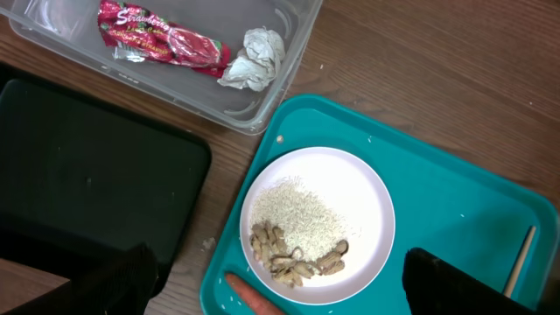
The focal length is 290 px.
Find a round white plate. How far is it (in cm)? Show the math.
Pixel: (333, 173)
Edge pixels: (240, 225), (395, 225)
Apparent size = 395 − 240 = 155 px
Physical size ≈ 18.7 cm
Distance from the camera = focal length × physical size ÷ apparent size = 290 × 18.7 ÷ 155 = 35.0 cm
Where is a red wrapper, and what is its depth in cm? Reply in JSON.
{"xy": [149, 38], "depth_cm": 30.9}
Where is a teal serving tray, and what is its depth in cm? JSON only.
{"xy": [467, 213], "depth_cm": 37.4}
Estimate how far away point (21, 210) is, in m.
0.322
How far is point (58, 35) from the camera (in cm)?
32.8
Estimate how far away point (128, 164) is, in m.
0.334
